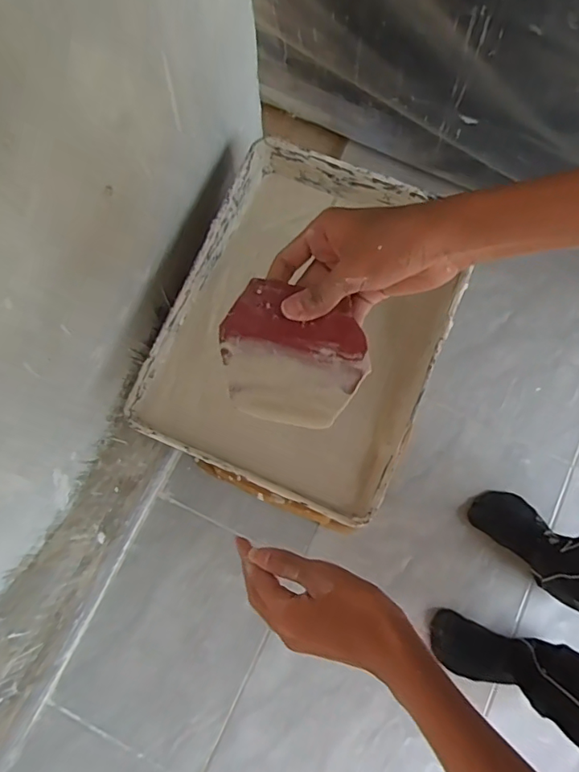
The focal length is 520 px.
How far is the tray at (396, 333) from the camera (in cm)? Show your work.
Opposite edges: (401, 183), (259, 498)
Actual span ≈ 37.9 cm
Span in pixels = √((401 − 259)² + (498 − 183)²) = 346 px
Depth = focal length × actual span ÷ span in pixels = 520 × 37.9 ÷ 346 = 57.0 cm
